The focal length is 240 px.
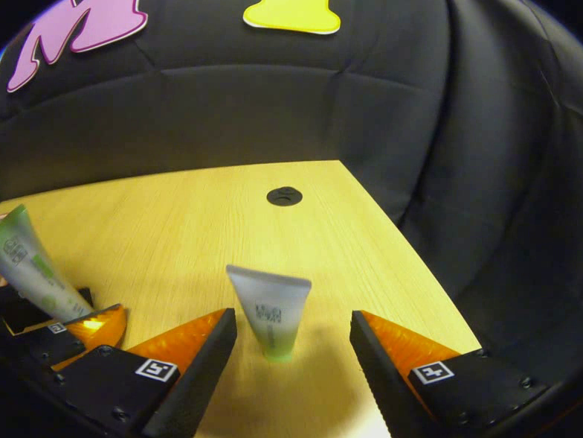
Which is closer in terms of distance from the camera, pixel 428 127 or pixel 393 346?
pixel 393 346

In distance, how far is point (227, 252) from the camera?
0.891 feet

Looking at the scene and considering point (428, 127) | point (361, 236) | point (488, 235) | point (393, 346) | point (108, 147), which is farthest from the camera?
point (428, 127)

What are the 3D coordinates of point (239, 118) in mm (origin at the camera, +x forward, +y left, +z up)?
(389, 94, 205)

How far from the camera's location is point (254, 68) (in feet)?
1.056

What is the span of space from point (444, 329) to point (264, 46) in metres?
0.501

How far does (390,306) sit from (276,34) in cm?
46.5

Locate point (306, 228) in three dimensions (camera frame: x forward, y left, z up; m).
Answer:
(0.314, -0.019, -0.014)

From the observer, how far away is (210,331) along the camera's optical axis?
0.368 feet

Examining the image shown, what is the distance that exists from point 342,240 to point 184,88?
371mm

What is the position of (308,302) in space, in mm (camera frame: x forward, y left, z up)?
(217, -16, -91)

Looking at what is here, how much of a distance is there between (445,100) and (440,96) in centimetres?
1.8

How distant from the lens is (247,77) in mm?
331

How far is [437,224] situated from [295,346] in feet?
1.813

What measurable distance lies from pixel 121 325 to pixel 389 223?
36.1 cm

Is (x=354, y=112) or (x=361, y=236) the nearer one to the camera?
(x=361, y=236)

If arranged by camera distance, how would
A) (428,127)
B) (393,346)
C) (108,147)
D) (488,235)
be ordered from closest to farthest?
(393,346) < (108,147) < (488,235) < (428,127)

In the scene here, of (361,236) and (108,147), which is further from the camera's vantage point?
(108,147)

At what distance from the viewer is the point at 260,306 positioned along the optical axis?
0.105m

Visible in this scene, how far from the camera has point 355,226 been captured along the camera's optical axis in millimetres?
321

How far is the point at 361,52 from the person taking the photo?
1.086ft

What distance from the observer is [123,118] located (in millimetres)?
312

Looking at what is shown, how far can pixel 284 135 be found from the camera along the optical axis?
1.444 ft
